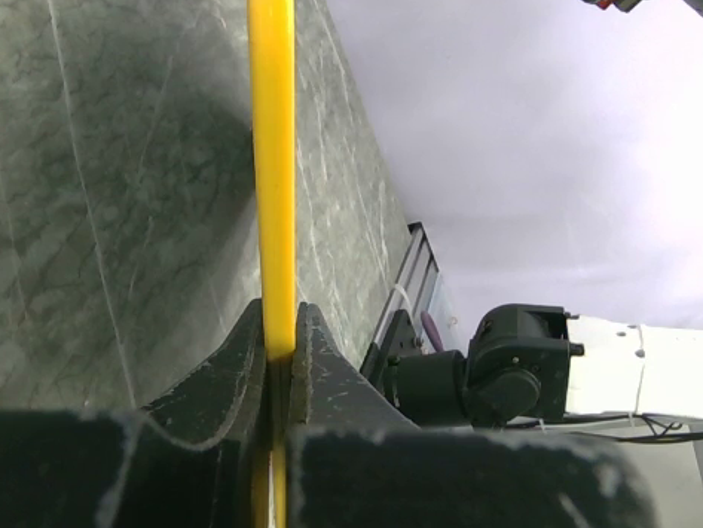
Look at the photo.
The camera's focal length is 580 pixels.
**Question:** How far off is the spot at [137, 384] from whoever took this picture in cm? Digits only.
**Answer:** 24.6

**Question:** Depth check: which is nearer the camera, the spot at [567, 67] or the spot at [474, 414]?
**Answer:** spot at [474, 414]

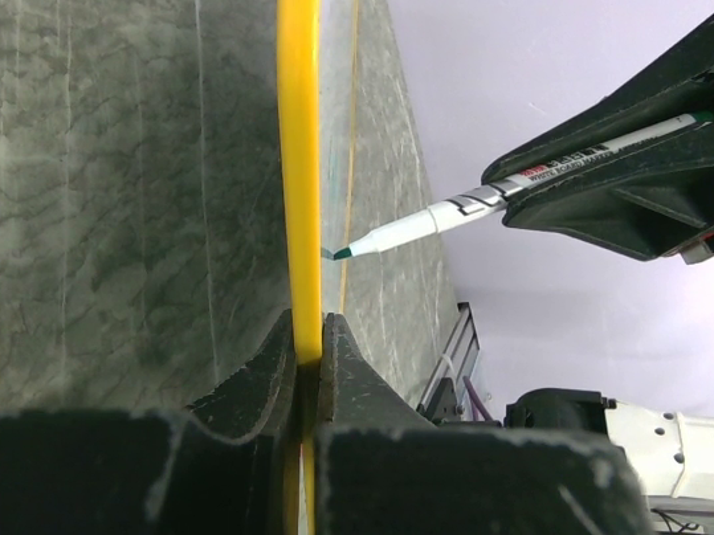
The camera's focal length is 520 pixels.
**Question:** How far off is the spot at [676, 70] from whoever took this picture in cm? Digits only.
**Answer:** 16.9

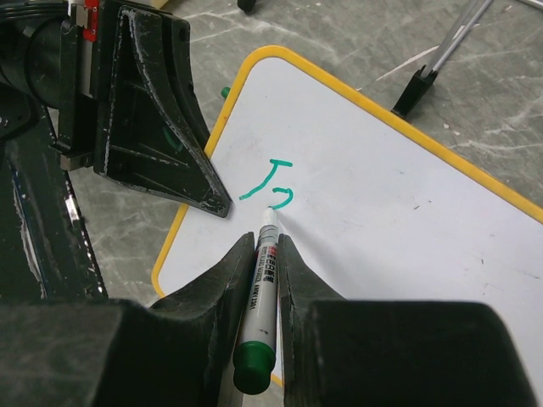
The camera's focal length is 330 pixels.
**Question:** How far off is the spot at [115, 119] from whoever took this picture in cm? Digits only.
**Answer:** 19.1

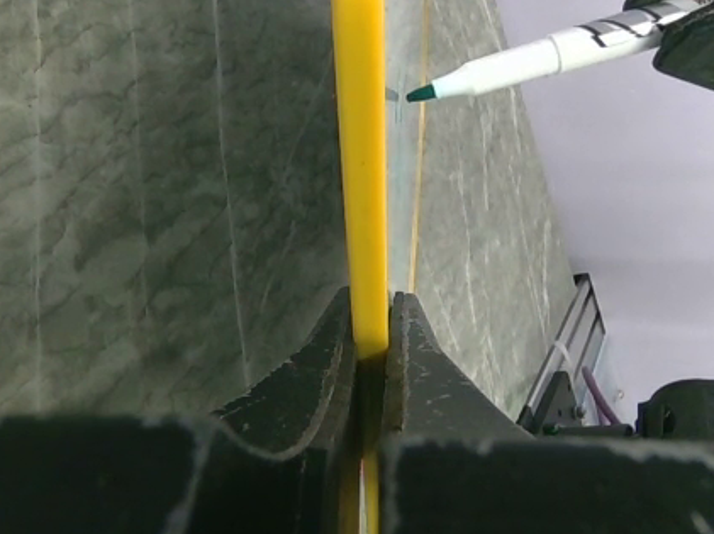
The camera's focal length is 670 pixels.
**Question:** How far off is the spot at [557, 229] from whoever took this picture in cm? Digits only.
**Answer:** 64.6

